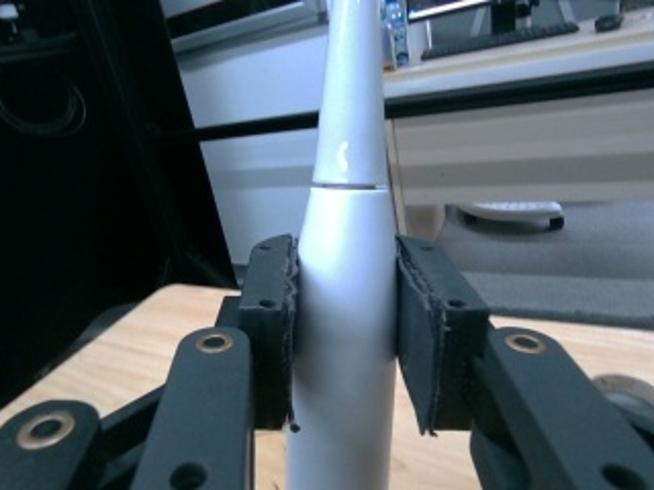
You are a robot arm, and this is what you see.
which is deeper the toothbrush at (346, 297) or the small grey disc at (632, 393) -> The small grey disc
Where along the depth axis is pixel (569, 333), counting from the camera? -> 0.40 m
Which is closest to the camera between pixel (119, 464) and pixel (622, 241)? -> Pixel (119, 464)
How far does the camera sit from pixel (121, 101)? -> 1.33 m
